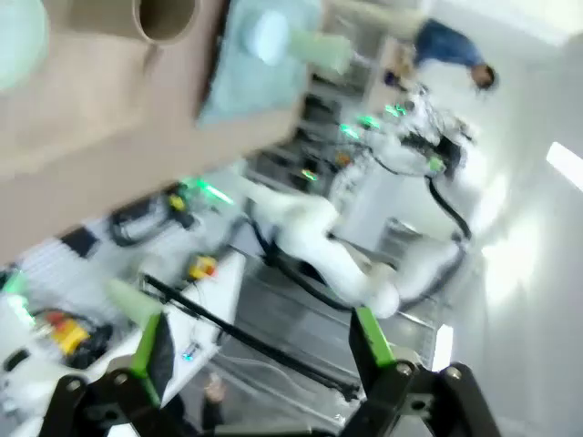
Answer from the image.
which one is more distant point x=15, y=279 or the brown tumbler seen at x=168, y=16 Point x=15, y=279.
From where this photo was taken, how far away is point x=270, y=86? 79.5 cm.
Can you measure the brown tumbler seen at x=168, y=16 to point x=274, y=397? 311.9 cm.
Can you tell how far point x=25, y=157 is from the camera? 32.6 cm.
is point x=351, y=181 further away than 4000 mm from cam No.
